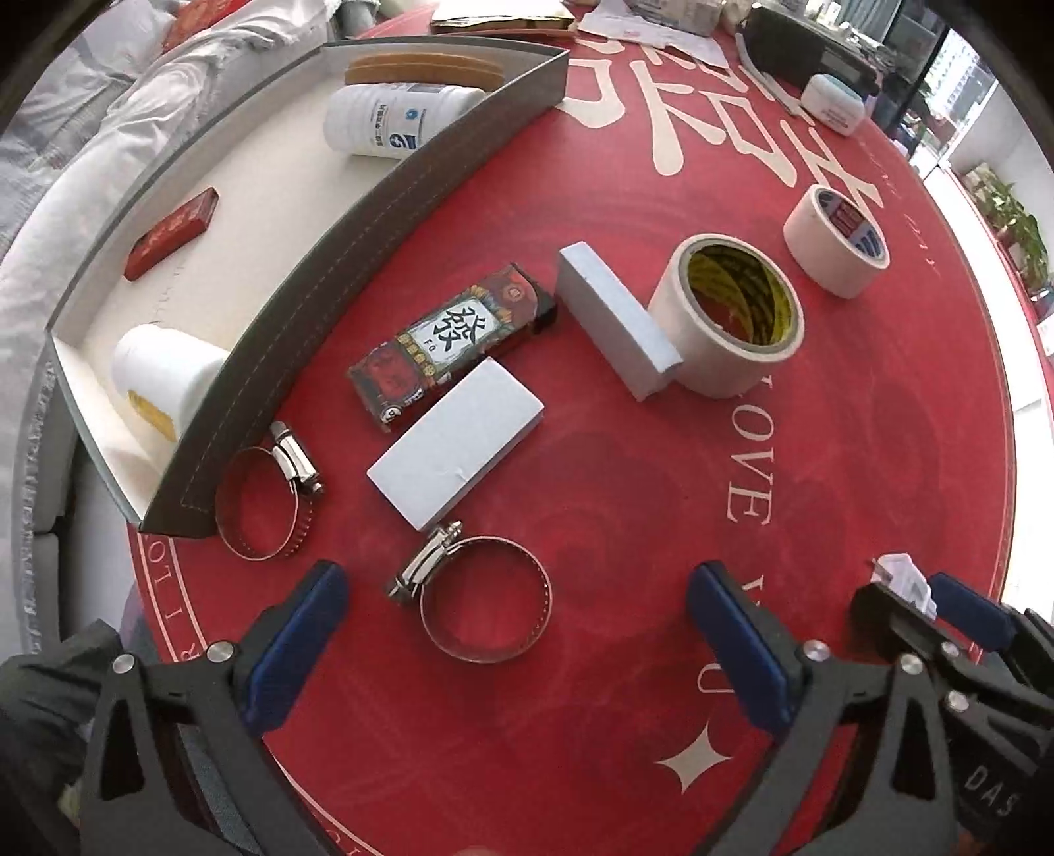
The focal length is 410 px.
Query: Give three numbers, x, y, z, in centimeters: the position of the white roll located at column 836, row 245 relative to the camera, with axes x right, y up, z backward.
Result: (13.8, 8.8, -11.7)
